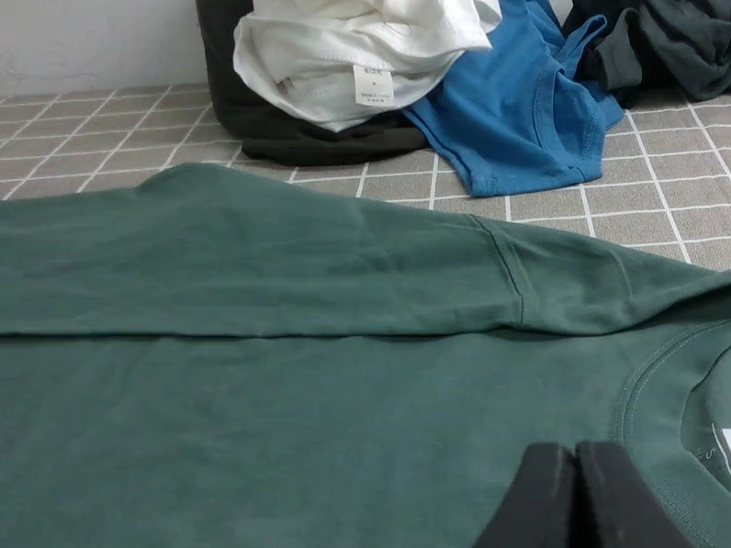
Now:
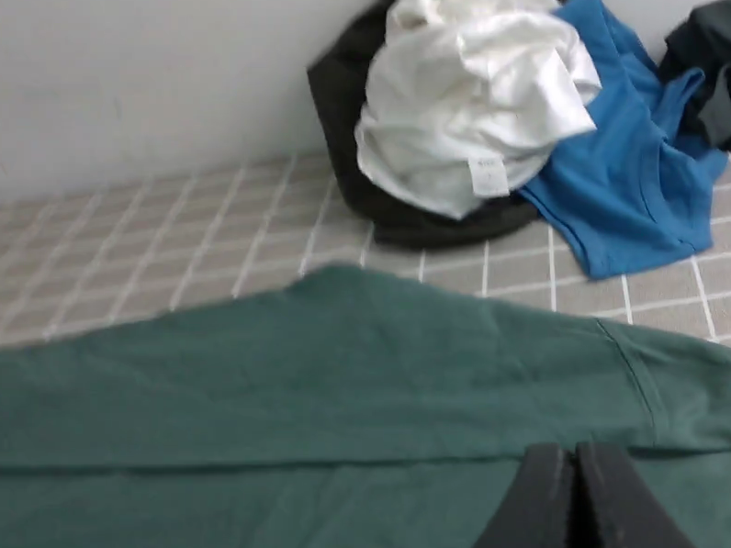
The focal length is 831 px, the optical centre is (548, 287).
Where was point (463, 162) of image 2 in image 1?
[347, 67]
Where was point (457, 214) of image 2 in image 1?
[336, 127]
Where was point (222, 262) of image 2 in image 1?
[71, 166]
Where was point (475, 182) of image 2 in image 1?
[358, 90]
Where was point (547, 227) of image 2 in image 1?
[433, 155]
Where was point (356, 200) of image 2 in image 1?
[228, 116]
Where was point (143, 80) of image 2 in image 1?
out of view
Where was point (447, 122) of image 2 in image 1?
[336, 27]
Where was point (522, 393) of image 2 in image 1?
[383, 279]
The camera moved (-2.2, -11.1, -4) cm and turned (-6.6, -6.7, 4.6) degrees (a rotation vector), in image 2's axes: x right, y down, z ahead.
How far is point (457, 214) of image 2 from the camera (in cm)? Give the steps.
Same point in image 1: (336, 127)
Lens distortion: small
Corrected for the turn = (336, 127) rotated by (6.6, 6.7, -4.6) degrees = (417, 44)
Disparity in y = 44 − 214 = -170 px
Pixels from centre = 44 − 287 = -243 px
Depth = (focal length × move down − pixels from centre × move ahead) ÷ disparity = (831 × (-11.1) − (-243) × (-4)) ÷ (-170) = (-9224.1 − 972) ÷ (-170) = -10196.1 ÷ (-170) = 60.0 cm
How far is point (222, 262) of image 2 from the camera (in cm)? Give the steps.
Same point in image 1: (71, 166)
Lens distortion: small
Corrected for the turn = (71, 166) rotated by (6.6, 6.7, -4.6) degrees = (173, 110)
Disparity in y = 110 − 262 = -152 px
Pixels from centre = 110 − 287 = -177 px
Depth = (focal length × move down − pixels from centre × move ahead) ÷ disparity = (831 × (-11.1) − (-177) × (-4)) ÷ (-152) = (-9224.1 − 708) ÷ (-152) = -9932.1 ÷ (-152) = 65.3 cm
